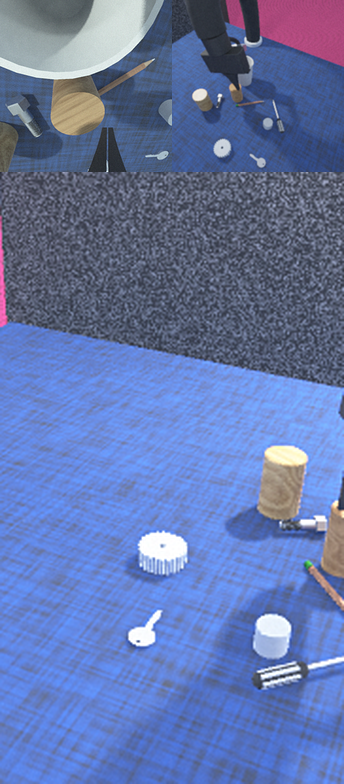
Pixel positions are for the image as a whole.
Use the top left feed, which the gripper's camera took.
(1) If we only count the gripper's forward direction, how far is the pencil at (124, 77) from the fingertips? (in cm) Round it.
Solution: 8
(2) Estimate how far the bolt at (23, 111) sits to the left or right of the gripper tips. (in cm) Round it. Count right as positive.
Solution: -9
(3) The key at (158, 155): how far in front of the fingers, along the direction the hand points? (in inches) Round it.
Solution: 5
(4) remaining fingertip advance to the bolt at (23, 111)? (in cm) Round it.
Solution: 4
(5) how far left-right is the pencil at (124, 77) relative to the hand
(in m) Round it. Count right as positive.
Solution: +0.02
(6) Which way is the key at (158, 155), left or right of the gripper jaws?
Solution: right
